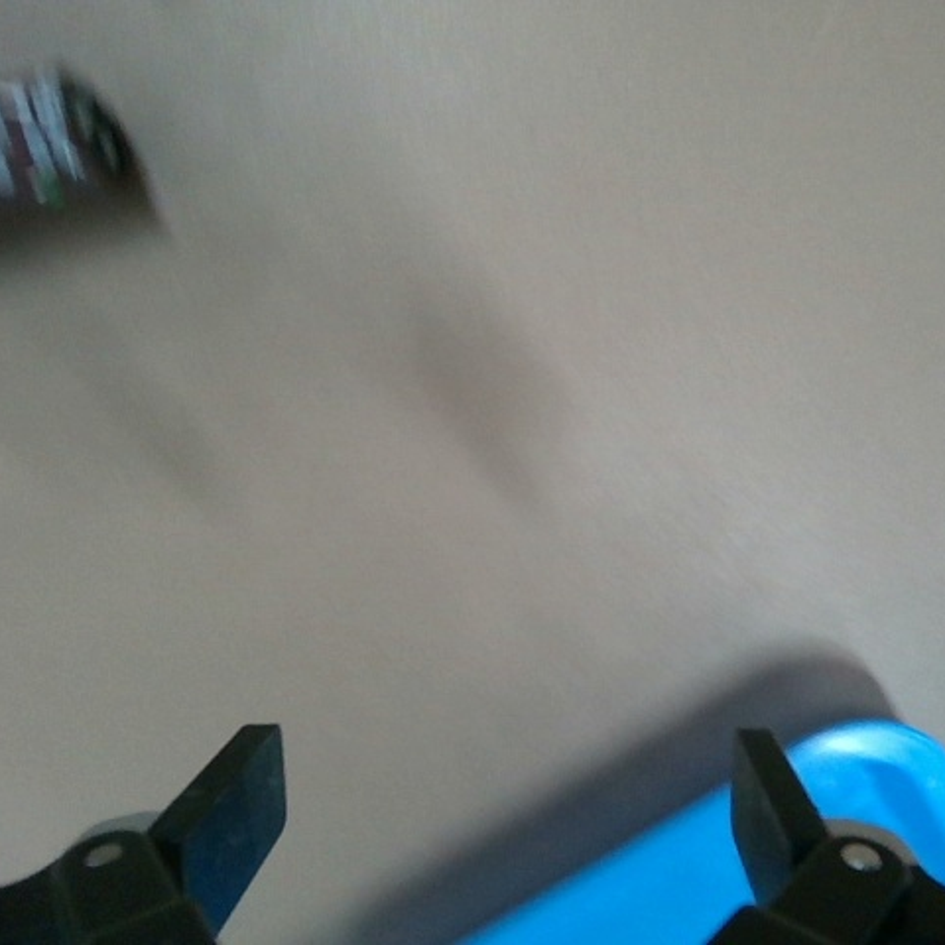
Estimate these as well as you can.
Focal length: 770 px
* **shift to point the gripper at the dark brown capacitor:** Left: 4.7 in, up: 5.5 in
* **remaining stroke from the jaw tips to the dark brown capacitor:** 1.1 in
